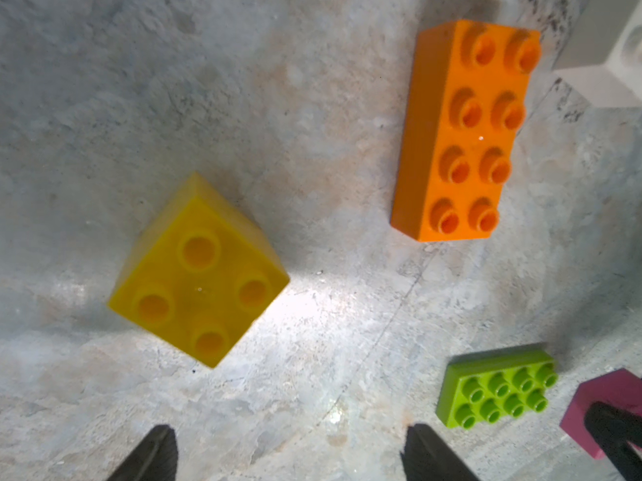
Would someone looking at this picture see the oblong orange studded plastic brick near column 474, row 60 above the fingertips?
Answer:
Yes
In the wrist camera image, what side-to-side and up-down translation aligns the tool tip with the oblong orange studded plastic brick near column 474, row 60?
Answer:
2.1 inches to the right and 3.6 inches up
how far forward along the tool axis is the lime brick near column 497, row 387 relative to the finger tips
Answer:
2.3 inches
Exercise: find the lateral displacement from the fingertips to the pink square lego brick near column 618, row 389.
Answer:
6.7 inches to the right
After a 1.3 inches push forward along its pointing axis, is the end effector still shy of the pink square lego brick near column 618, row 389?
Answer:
Yes
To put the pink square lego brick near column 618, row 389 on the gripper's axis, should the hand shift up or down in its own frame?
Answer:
Down
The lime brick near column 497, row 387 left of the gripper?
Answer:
No
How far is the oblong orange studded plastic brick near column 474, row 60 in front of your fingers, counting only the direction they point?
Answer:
1.8 inches
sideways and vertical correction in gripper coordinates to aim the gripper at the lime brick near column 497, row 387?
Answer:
4.1 inches to the right and 1.8 inches down
